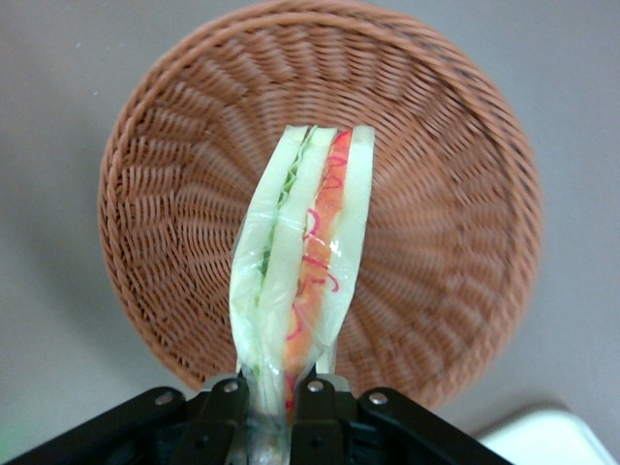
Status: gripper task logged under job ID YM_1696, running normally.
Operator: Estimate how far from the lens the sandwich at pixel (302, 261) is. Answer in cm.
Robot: 14.8 cm.
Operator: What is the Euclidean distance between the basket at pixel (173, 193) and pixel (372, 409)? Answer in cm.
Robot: Around 24.2 cm.
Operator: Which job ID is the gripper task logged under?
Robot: YM_1696
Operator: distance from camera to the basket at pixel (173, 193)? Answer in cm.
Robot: The depth is 29.4 cm.
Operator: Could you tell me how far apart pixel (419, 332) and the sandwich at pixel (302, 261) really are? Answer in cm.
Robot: Around 17.4 cm.
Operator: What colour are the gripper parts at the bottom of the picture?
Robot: Black
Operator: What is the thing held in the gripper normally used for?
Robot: It looks like a sandwich, which is normally eaten as a snack or a light meal.
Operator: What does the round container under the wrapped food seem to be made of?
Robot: It seems to be made of woven wicker or a similar wicker-like material.
